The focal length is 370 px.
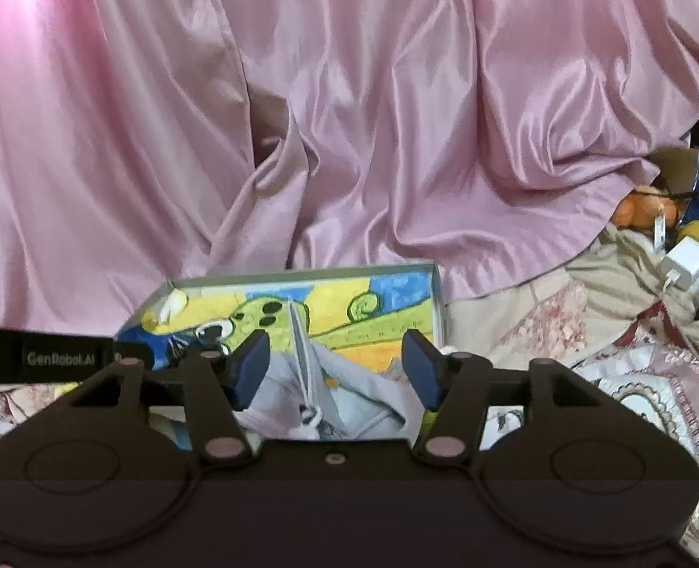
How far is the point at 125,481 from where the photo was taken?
4.4cm

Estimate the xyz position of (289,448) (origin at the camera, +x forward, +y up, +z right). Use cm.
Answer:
(6.0, -2.8, -1.0)

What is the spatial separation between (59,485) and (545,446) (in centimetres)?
8.0

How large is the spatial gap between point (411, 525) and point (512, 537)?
0.014 meters

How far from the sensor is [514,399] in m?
0.082

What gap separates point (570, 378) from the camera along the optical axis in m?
0.079

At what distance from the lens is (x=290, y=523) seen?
0.043m

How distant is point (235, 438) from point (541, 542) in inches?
2.05

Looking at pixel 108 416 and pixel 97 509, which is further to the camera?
pixel 108 416

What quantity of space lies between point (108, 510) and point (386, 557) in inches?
1.53

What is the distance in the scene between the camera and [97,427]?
5.4 centimetres

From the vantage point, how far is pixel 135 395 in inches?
2.74

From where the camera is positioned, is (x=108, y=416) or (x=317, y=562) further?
(x=108, y=416)

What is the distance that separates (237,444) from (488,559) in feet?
0.144

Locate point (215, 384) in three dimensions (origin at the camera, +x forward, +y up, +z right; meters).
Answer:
(0.078, -0.023, -0.030)

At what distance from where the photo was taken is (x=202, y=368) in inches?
3.34

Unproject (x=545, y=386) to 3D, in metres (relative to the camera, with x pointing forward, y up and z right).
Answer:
(0.075, -0.024, 0.045)

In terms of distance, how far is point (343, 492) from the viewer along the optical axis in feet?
0.160

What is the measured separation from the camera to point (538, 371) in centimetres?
8.3
